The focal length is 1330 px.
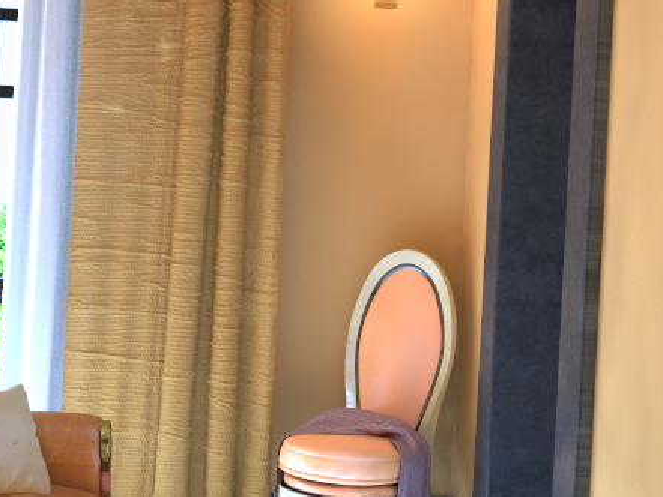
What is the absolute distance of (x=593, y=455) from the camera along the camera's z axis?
325 centimetres

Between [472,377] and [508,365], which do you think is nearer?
[508,365]

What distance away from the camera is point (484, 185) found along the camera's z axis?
4764 millimetres

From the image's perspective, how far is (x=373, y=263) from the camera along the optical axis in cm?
509

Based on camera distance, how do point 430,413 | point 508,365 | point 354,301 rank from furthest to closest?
point 354,301 > point 430,413 > point 508,365

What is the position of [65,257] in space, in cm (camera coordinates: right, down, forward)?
(-97, 3, 494)

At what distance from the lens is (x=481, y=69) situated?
492 centimetres

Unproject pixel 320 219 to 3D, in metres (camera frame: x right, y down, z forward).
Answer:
(-0.04, -0.11, 5.07)

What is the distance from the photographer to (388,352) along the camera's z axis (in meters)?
4.85

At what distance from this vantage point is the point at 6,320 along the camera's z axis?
4.90 metres

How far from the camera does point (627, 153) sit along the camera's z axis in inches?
121

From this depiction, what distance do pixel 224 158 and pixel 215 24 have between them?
1.58 ft

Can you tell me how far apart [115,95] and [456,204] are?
1347mm

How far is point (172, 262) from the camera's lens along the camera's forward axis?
15.9 ft

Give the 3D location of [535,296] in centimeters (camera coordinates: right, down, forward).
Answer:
(67, 16, 432)

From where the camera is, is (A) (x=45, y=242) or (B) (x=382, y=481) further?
(A) (x=45, y=242)

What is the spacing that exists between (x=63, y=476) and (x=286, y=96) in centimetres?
158

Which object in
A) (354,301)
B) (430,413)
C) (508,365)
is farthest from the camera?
(354,301)

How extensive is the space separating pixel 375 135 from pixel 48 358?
145 centimetres

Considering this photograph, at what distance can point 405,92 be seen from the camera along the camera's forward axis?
200 inches

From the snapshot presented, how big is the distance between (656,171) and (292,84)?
2395 mm

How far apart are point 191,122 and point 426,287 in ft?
3.41

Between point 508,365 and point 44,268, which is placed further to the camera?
point 44,268
